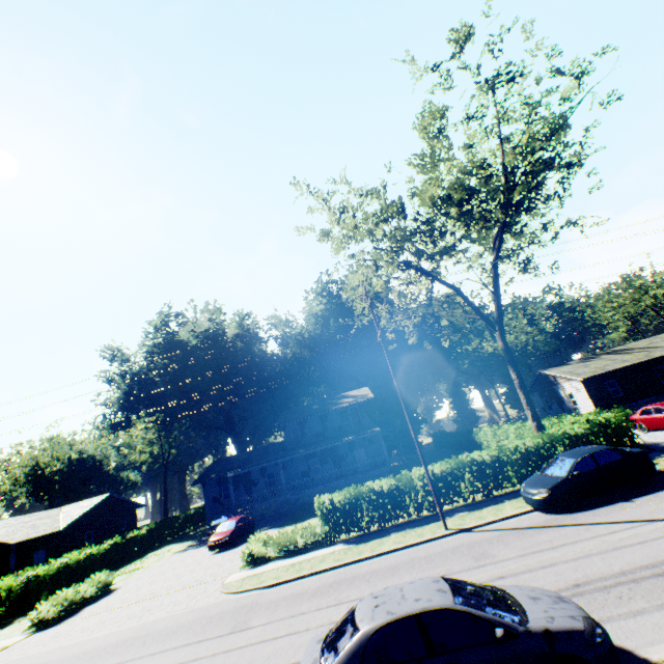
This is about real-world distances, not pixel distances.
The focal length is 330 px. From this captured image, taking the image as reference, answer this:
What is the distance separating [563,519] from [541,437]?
6.74 m

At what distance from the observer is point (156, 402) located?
50.9m

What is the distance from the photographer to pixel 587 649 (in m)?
4.77

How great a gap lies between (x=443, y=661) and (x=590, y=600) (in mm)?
4446

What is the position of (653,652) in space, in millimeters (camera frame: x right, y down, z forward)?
(5161, 5144, 5336)

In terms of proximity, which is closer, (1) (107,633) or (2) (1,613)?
(1) (107,633)

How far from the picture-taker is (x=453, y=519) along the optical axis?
15.0 m

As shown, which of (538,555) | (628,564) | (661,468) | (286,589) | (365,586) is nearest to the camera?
(628,564)

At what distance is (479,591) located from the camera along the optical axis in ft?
19.3

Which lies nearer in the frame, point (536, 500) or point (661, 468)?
point (536, 500)

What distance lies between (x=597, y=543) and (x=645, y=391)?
32.2 meters

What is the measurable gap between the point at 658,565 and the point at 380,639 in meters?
7.01

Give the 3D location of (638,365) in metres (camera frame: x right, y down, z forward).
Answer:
(30.30, 3.33, 32.81)

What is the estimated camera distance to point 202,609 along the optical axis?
1302 centimetres

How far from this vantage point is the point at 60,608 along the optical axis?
17781 mm

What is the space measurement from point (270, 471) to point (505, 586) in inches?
1312

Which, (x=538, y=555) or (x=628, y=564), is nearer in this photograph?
(x=628, y=564)

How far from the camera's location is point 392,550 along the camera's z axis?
13.4 metres

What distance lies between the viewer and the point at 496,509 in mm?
14523

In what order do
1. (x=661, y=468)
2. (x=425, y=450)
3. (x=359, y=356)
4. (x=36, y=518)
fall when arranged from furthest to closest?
(x=425, y=450) → (x=359, y=356) → (x=36, y=518) → (x=661, y=468)

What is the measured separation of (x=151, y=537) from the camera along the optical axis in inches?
1436

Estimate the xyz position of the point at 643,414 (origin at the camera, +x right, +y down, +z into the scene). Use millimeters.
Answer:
(20483, 5419, 21812)

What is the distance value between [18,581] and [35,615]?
887cm
